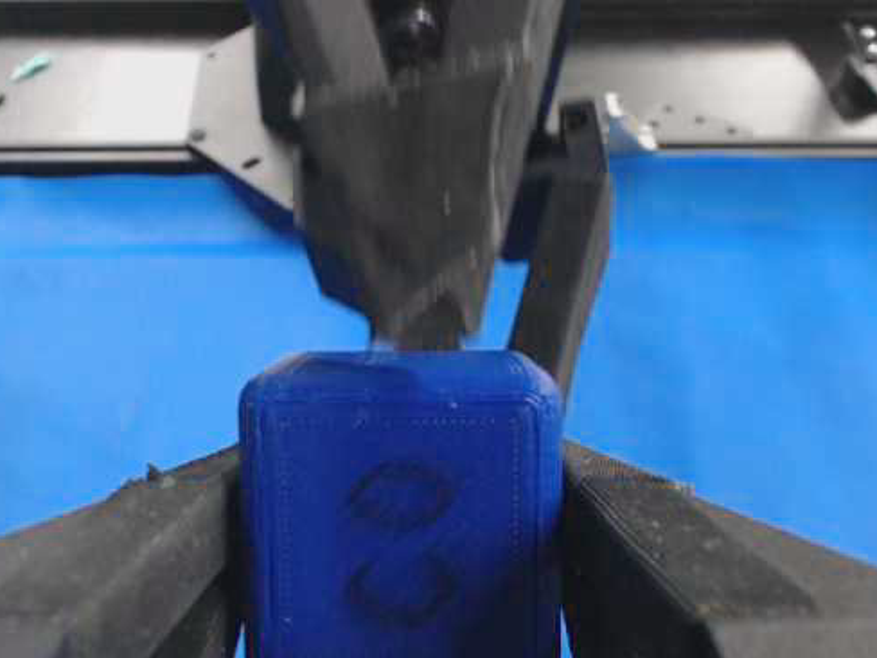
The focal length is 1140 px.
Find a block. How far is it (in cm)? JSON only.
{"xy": [399, 522], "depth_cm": 12.3}
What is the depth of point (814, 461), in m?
0.511
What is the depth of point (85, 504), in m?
0.497
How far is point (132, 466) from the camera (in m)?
0.509
